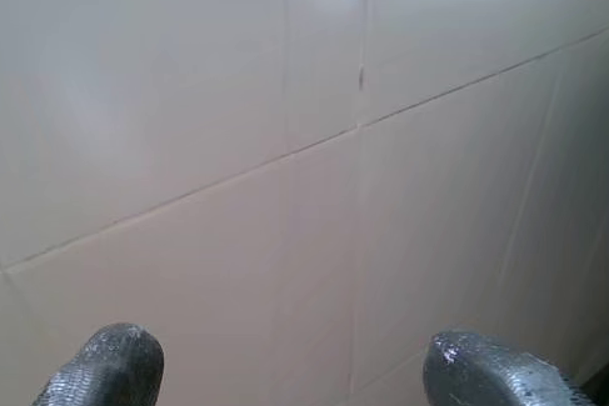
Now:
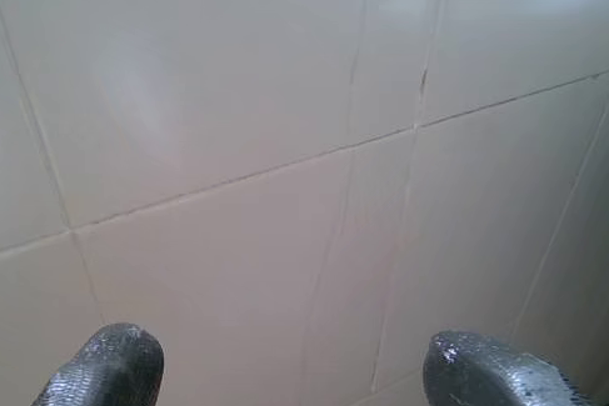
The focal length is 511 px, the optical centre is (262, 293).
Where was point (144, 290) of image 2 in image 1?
[92, 321]
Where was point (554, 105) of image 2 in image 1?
[502, 90]
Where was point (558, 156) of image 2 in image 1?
[512, 140]
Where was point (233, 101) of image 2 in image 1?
[160, 120]
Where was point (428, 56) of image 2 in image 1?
[363, 54]
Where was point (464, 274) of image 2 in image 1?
[431, 267]
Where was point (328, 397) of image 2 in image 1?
[305, 405]
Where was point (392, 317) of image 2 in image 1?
[361, 318]
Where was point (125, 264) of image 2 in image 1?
[68, 297]
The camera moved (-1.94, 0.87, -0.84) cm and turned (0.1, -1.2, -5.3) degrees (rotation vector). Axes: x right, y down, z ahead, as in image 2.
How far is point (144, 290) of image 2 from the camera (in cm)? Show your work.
Match in image 1: (92, 321)
Lens distortion: small
Without the rotation = (92, 321) rotated by (-0.1, 1.2, 5.3) degrees = (102, 306)
Disparity in x = 102 - 144 = -42 px
Pixels from centre = 102 - 262 = -160 px
Depth = (focal length · move right - pixels from centre · move ahead) / disparity = (511 · (-1.94) - (-160) · (-0.84)) / (-42) = (-991.34 - 134.4) / (-42) = -1125.74 / (-42) = 26.8 cm
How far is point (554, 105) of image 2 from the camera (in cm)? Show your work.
Match in image 1: (502, 90)
Lens distortion: small
Without the rotation = (502, 90) rotated by (-0.1, 1.2, 5.3) degrees = (533, 113)
Disparity in x = 533 - 554 = -21 px
Pixels from centre = 533 - 262 = 271 px
Depth = (focal length · move right - pixels from centre · move ahead) / disparity = (511 · (-1.94) - 271 · (-0.84)) / (-21) = (-991.34 - (-227.64)) / (-21) = -763.7 / (-21) = 36.4 cm
